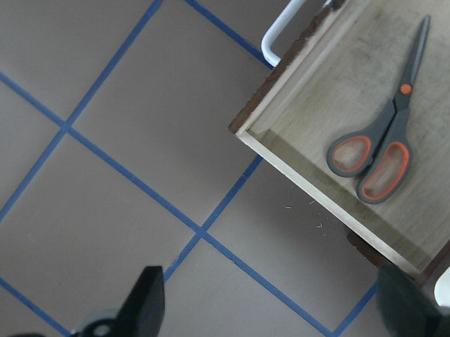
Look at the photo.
how much do we translate the arm in the plane at right angles to the fingers to target the scissors
[inches]

Right 4.8 in and up 2.5 in

So how far away from us is the scissors in this picture? [inches]

13.5 in

